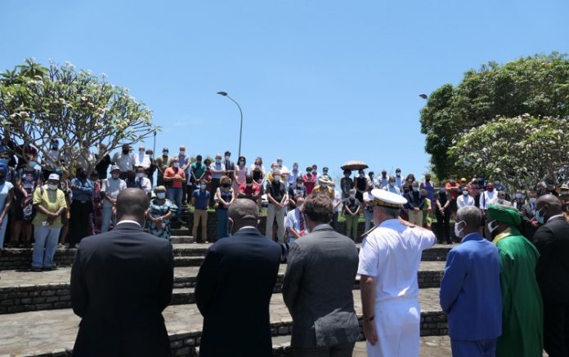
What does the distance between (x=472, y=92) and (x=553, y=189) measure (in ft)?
62.8

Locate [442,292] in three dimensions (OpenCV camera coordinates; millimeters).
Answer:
(1443, 1037, 4074)

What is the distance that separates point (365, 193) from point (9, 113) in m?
12.0

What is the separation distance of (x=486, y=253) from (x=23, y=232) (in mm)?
9391

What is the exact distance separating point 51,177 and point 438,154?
1076 inches

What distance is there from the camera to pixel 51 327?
230 inches

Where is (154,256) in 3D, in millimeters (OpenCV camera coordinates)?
(-873, 525, 2988)

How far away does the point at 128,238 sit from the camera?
296 centimetres

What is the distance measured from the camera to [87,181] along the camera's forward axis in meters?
9.91

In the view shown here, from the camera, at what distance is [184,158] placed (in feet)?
45.8

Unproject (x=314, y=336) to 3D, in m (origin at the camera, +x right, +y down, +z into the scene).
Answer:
(0.22, 1.19, 3.36)

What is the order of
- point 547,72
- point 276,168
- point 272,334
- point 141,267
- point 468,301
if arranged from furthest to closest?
point 547,72
point 276,168
point 272,334
point 468,301
point 141,267

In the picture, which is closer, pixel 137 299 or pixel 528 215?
pixel 137 299

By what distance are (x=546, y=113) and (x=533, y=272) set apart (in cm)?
2617

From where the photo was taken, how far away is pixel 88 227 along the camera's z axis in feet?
33.9

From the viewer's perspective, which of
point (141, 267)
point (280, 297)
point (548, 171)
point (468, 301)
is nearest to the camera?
point (141, 267)

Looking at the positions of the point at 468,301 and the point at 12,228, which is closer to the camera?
the point at 468,301

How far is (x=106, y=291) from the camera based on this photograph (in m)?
2.89

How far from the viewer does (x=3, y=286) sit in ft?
22.2

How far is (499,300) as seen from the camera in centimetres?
408

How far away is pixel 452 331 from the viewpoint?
4035 mm

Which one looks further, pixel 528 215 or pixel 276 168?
pixel 276 168

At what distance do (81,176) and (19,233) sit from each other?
1.75 m
